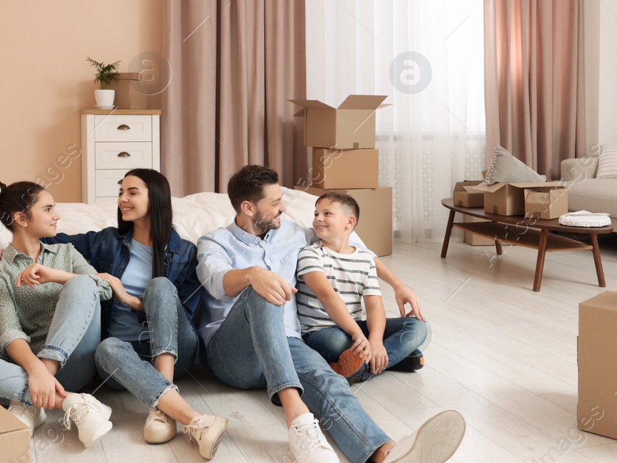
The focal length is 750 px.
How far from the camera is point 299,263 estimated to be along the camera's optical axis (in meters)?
2.17

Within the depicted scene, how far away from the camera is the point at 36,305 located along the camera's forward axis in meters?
2.01

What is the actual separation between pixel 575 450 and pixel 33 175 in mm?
3492

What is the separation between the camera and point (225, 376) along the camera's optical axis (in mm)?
2097

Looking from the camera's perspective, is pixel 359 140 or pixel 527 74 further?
pixel 527 74

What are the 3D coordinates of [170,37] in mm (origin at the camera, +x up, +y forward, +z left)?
(1157, 4394, 821)

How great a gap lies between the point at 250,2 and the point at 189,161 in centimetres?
105

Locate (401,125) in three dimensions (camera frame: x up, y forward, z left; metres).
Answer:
(0.71, 5.03, -0.62)

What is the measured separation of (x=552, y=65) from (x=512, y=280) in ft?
7.13

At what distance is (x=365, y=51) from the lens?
16.1ft

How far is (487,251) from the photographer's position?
186 inches

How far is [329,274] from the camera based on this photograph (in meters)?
2.20

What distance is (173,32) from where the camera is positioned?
441cm

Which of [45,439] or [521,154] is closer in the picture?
[45,439]

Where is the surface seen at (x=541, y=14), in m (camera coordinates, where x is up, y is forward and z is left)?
(1.52, 5.26, -1.64)

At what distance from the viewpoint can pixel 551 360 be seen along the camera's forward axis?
2516 mm

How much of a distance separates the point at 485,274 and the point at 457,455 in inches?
91.1

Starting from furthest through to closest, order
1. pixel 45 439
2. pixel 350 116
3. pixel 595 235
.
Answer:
pixel 350 116, pixel 595 235, pixel 45 439

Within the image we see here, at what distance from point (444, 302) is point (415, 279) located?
51 cm

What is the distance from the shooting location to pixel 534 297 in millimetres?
3475

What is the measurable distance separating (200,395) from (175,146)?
2.58m

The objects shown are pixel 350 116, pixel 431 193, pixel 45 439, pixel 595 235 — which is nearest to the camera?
pixel 45 439

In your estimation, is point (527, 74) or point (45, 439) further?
point (527, 74)
